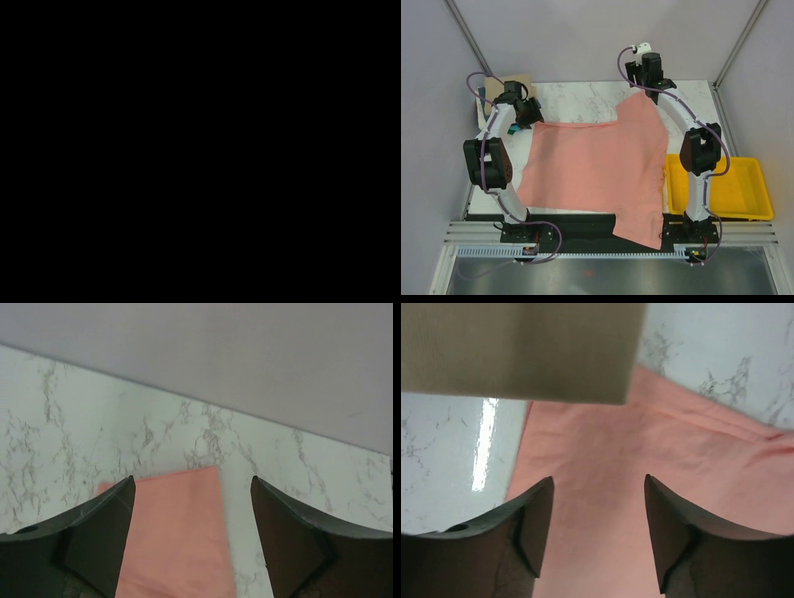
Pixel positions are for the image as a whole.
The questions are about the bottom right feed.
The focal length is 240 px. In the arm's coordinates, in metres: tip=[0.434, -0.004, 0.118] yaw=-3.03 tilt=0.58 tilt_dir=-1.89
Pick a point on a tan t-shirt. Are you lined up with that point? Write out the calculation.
Tan t-shirt: at (518, 346)
Where the gripper would land: (572, 435)
Gap right in the image ≈ -0.036 m
Gap up in the image ≈ 0.074 m
Image right, in the arm's axes = (cos(yaw), sin(yaw)) = (cos(-3.03), sin(-3.03)) = (-0.994, -0.111)
Image up, in the arm's axes = (-sin(yaw), cos(yaw)) = (0.111, -0.994)
Move = gap right × image right + gap up × image up = -0.036 × (-0.994, -0.111) + 0.074 × (0.111, -0.994) = (0.044, -0.070) m
Target = tip + move = (0.434, -0.004) + (0.044, -0.070) = (0.478, -0.074) m
Distance to move = √(0.044² + (-0.070)²) = 0.083 m
Lined up (within 0.02 m)? 0.083 ≥ 0.02, so no
